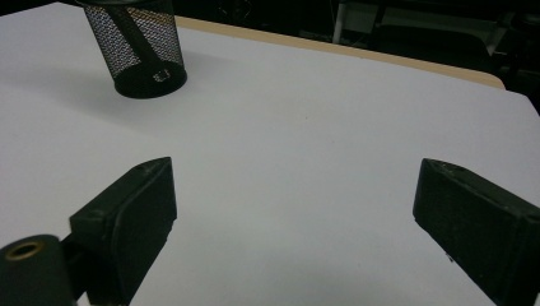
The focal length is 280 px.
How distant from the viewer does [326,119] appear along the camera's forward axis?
282mm

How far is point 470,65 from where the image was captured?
34.34 inches

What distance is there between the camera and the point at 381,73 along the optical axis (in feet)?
1.168

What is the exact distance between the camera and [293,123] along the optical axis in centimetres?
27.7

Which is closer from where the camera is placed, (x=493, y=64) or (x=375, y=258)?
(x=375, y=258)

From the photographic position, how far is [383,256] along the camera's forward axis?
0.576 ft

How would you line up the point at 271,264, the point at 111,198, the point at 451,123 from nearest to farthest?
the point at 111,198 < the point at 271,264 < the point at 451,123

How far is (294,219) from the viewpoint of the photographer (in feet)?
0.639

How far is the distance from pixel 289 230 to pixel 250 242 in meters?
0.028

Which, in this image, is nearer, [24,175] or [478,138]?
[24,175]

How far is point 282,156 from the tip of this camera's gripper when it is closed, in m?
0.130

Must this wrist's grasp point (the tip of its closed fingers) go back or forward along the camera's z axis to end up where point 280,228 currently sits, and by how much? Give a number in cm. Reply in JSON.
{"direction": "forward", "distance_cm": 7.7}

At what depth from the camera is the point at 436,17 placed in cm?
134.6

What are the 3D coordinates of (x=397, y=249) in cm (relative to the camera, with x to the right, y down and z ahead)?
(8.4, 6.3, 18.0)

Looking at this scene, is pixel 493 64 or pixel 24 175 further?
pixel 493 64

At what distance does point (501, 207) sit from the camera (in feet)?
0.209

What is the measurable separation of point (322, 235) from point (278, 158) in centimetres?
7.8

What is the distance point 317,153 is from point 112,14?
0.722 ft

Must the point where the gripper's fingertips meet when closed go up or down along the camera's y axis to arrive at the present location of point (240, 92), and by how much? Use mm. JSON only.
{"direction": "up", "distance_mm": 75}

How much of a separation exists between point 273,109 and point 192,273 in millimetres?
181

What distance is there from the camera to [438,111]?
0.296 m

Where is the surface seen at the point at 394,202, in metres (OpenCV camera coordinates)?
(0.094, 0.037, 0.207)

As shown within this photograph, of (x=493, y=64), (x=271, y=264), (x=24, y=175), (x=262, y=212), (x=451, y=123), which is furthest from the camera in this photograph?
(x=493, y=64)

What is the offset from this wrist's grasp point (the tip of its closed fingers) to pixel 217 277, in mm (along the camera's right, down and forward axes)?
(-40, 68, 52)

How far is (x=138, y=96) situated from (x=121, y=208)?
27.4cm

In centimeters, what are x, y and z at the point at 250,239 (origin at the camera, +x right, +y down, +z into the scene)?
(-1.3, 5.7, 18.3)

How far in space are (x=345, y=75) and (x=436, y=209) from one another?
294mm
